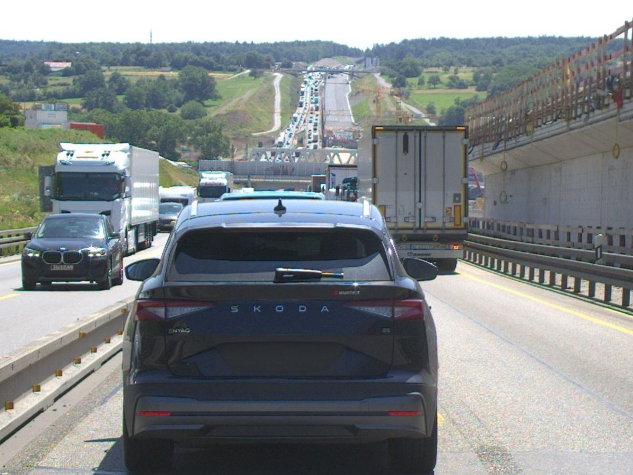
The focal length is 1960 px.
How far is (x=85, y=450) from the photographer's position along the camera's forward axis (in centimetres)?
1262

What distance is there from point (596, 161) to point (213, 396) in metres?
57.5

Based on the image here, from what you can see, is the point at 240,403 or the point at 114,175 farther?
the point at 114,175

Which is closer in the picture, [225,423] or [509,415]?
[225,423]

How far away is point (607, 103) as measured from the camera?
183ft

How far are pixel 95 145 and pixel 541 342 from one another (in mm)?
48177

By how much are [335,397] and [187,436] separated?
809 millimetres

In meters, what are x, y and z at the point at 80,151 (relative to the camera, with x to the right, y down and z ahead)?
(-8.35, -3.03, 69.39)

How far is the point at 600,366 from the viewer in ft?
64.2

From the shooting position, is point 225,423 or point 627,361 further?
point 627,361

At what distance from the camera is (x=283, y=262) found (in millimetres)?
10537

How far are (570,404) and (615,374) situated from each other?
10.1 ft

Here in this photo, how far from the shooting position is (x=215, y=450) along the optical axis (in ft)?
34.8

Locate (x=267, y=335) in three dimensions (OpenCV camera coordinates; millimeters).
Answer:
(-260, 519, 10386)

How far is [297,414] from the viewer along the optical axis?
10.3 meters

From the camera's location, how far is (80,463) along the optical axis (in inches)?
466

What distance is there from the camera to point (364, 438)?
10.4 meters

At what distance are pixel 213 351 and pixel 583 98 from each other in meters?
51.6

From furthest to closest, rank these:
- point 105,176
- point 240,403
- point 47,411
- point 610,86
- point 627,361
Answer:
point 105,176, point 610,86, point 627,361, point 47,411, point 240,403

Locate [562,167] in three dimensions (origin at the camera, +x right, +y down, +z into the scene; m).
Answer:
(9.58, -2.69, 76.24)

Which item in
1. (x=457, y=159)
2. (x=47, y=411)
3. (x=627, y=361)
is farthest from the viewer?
(x=457, y=159)

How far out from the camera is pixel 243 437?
10.4m

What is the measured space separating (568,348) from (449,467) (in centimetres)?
1166
